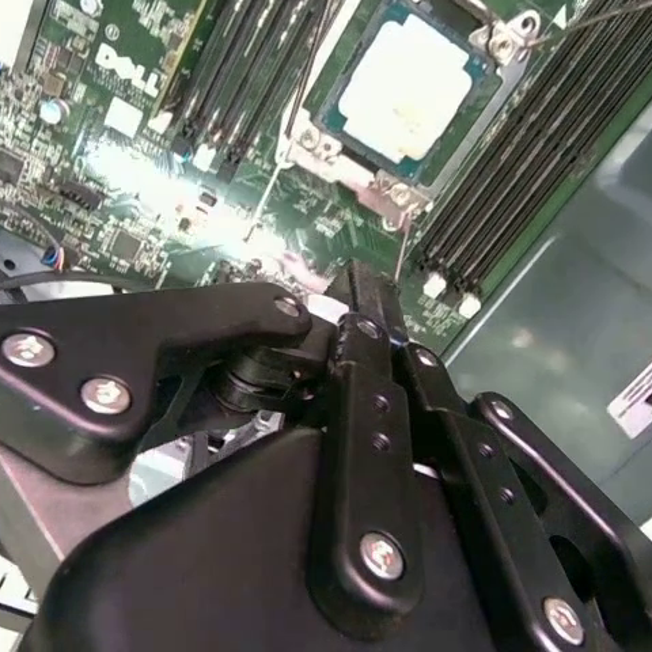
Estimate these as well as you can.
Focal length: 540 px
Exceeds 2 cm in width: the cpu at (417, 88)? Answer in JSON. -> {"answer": true}
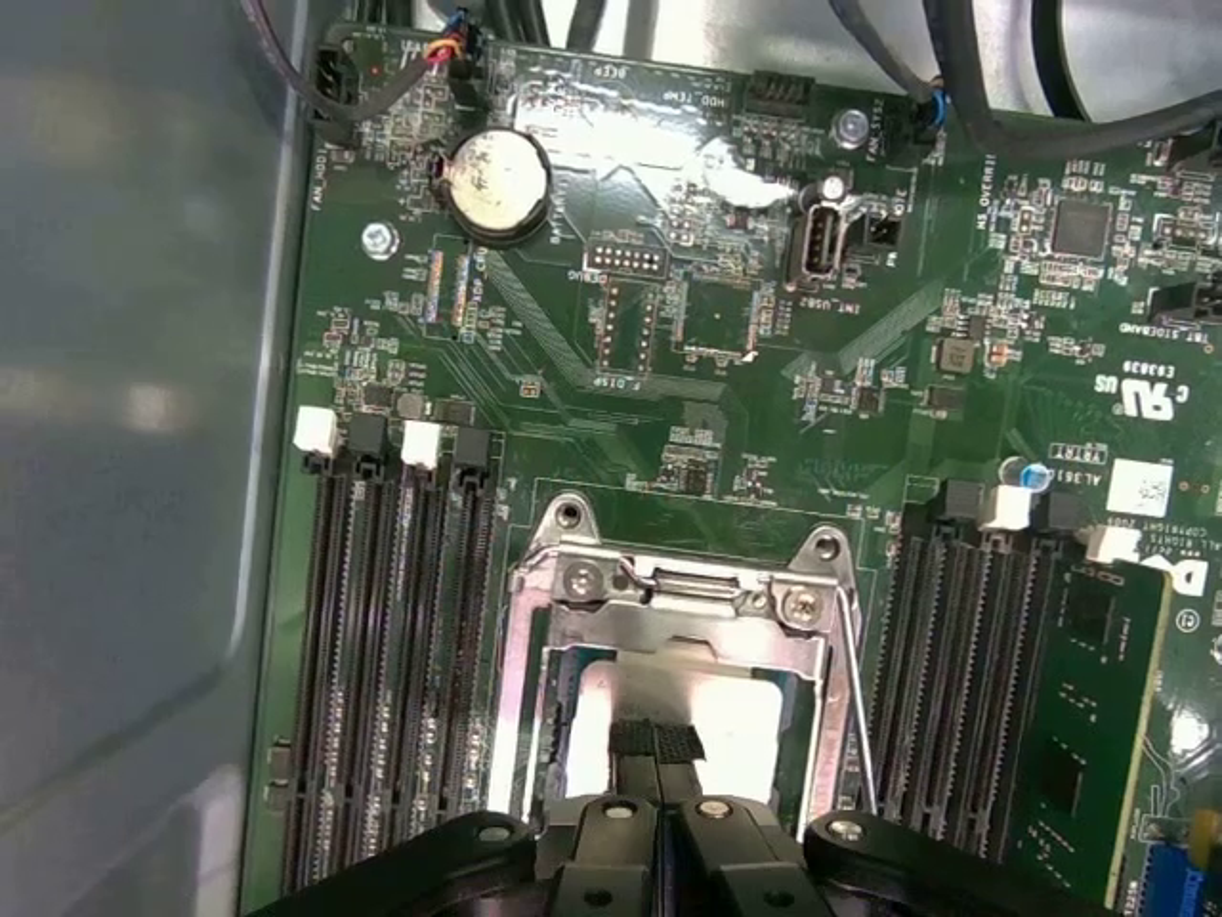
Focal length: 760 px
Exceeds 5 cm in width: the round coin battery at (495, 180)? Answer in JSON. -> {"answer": false}
